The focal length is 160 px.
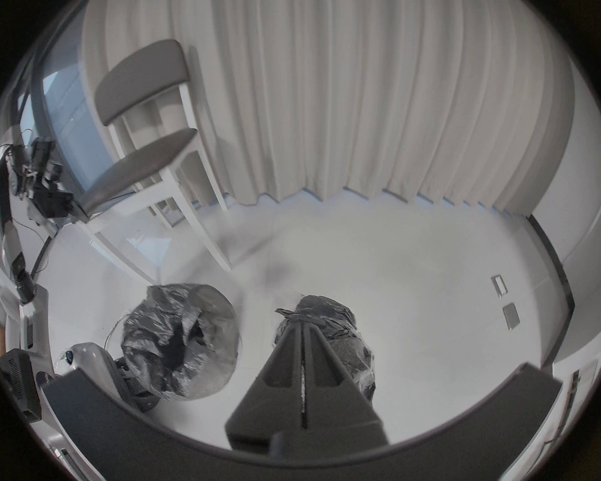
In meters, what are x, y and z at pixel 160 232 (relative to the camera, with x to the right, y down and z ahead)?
(-0.788, -0.050, 0.737)

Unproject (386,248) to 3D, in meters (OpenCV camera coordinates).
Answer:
(0.359, 0.030, 0.621)

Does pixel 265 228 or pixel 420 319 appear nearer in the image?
pixel 420 319

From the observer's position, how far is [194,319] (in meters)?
0.25

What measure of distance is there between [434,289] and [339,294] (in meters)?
0.38

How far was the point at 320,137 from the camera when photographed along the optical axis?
563 mm

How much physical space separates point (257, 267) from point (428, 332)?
2.141ft

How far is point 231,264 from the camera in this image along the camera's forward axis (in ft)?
1.99

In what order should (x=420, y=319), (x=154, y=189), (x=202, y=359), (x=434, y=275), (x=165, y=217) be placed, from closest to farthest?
(x=202, y=359) < (x=154, y=189) < (x=420, y=319) < (x=434, y=275) < (x=165, y=217)

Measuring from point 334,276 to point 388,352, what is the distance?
0.31 metres

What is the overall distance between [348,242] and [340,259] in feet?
0.30

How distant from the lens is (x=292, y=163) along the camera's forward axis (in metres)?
0.68

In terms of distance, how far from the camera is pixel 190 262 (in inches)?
24.05

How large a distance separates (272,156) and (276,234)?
32.4cm

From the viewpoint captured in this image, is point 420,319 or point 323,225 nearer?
point 420,319

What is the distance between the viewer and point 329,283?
0.55 m

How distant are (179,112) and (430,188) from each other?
4.219 ft

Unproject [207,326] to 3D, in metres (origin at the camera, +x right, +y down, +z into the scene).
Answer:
(-0.167, 0.152, 0.245)

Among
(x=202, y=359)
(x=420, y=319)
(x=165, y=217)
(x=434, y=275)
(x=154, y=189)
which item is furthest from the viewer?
(x=165, y=217)

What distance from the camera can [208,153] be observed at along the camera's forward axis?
0.60 meters

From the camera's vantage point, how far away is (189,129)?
41.8 cm

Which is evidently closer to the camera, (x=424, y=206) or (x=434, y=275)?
(x=434, y=275)

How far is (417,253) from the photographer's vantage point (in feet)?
1.96
